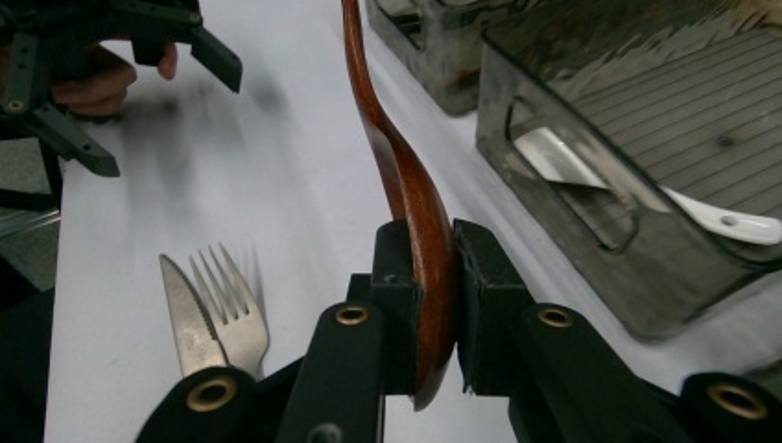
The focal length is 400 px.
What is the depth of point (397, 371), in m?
0.073
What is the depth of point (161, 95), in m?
0.331
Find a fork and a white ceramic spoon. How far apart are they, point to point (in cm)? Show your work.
Fork: pixel (229, 299), depth: about 21.3 cm
White ceramic spoon: pixel (557, 163), depth: about 22.3 cm
Difference across the image: about 19.3 cm
Depth difference = 22.3 - 21.3 = 1.0 cm
Straight-line distance = sqrt(difference across the image^2 + depth difference^2) = sqrt(19.3^2 + 1.0^2) = 19.3 cm
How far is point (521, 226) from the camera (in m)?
0.219
